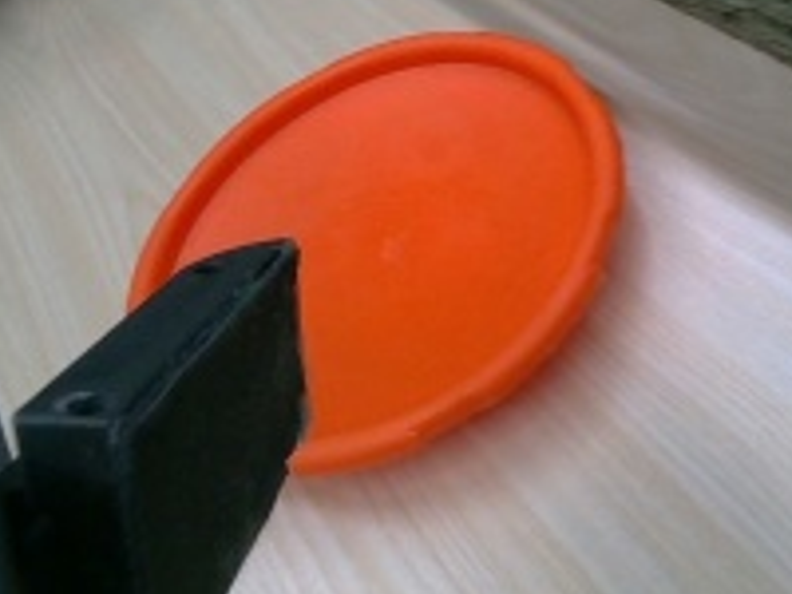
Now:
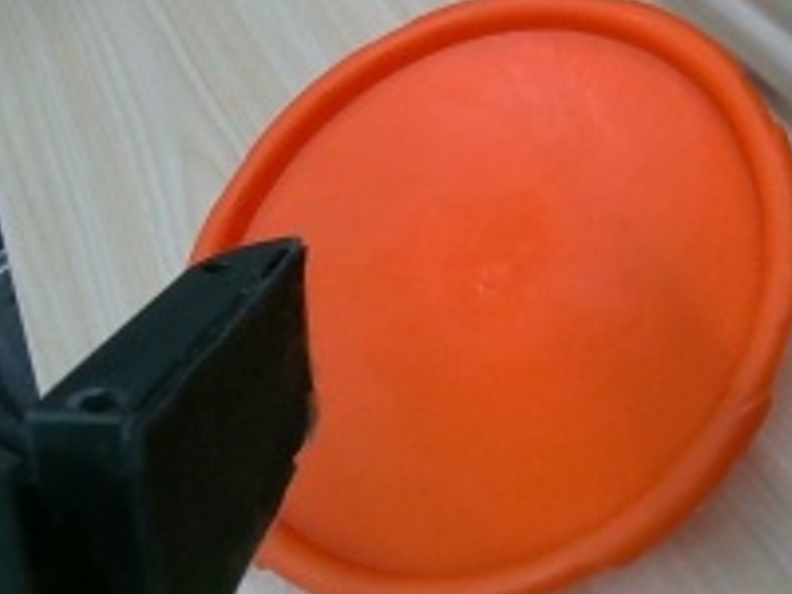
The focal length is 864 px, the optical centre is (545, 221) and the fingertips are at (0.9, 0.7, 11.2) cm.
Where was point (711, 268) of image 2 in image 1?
[556, 204]
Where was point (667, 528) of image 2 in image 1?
[528, 368]
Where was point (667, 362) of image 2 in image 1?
[528, 274]
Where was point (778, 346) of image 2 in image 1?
[603, 233]
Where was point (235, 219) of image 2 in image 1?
[172, 239]
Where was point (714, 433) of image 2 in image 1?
[561, 293]
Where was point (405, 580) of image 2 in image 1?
[328, 437]
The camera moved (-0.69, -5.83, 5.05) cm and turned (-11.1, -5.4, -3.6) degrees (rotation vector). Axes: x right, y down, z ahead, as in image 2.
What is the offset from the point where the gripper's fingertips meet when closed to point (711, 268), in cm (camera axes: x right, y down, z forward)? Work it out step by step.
In image 1: (556, 204)
Lens distortion: small
Corrected for the turn = (556, 204) rotated by (11.1, 5.4, 3.6) degrees = (646, 37)
Disparity in y = 37 - 268 = -231 px
Pixels from centre = 37 - 221 = -184 px
Depth = (focal length * move down - pixels from centre * move ahead) / disparity = (864 * (-5.83) - (-184) * 5.05) / (-231) = (-5037.12 - (-929.2)) / (-231) = -4107.92 / (-231) = 17.8 cm
Right of the camera = (x - centre x) * depth / focal length = (711 - 545) * 17.8 / 864 = 3.4 cm
Down from the camera = (y - centre y) * depth / focal length = (268 - 221) * 17.8 / 864 = 1.0 cm
From the fingertips = (right, down, depth) - fingertips = (3.4, 1.0, 17.8) - (0.9, 0.7, 11.2) = (2.5, 0.3, 6.6) cm
Between the fingers? no
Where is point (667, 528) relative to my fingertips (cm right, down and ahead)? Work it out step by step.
In image 1: (528, 368)
Lens distortion: small
Corrected for the turn = (528, 368) rotated by (11.1, 5.4, 3.6) degrees = (606, 201)
Disparity in y = 201 - 528 = -327 px
Pixels from centre = 201 - 221 = -20 px
Depth = (focal length * move down - pixels from centre * move ahead) / disparity = (864 * (-5.83) - (-20) * 5.05) / (-327) = (-5037.12 - (-101)) / (-327) = -4936.12 / (-327) = 15.1 cm
Right of the camera = (x - centre x) * depth / focal length = (667 - 545) * 15.1 / 864 = 2.1 cm
Down from the camera = (y - centre y) * depth / focal length = (528 - 221) * 15.1 / 864 = 5.4 cm
From the fingertips = (right, down, depth) - fingertips = (2.1, 5.4, 15.1) - (0.9, 0.7, 11.2) = (1.2, 4.7, 3.9) cm
Between the fingers? no
